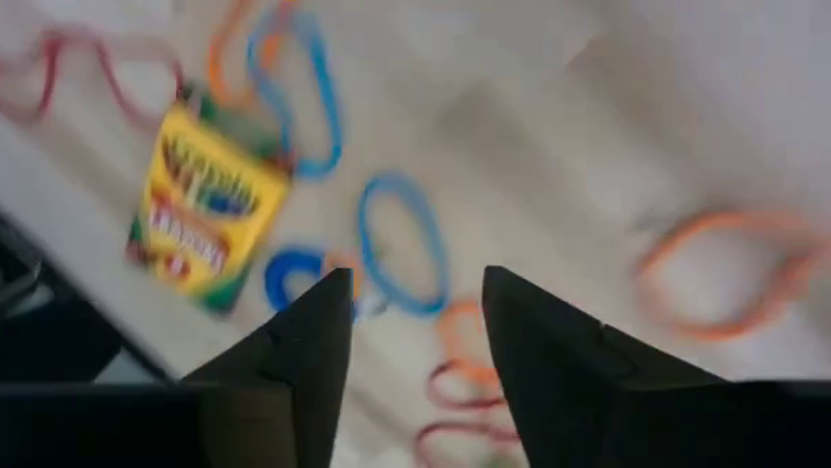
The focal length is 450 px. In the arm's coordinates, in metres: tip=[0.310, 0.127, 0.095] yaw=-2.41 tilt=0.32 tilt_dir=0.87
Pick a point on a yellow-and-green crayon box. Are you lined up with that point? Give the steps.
Yellow-and-green crayon box: pixel (215, 190)
Where the gripper would land: (484, 169)
Offset right in the image ≈ -0.131 m
Offset up in the image ≈ -0.020 m
Image right, in the arm's axes = (cos(yaw), sin(yaw)) = (cos(-2.41), sin(-2.41)) = (-0.744, -0.668)
Image up, in the arm's axes = (-sin(yaw), cos(yaw)) = (0.668, -0.744)
Move = offset right × image right + offset up × image up = -0.131 × (-0.744, -0.668) + (-0.020) × (0.668, -0.744) = (0.084, 0.102) m
New position = tip + move = (0.310, 0.127) + (0.084, 0.102) = (0.394, 0.229) m
Length of the move = √(0.084² + 0.102²) = 0.132 m
Lined up (within 0.02 m)? 0.132 ≥ 0.02, so no
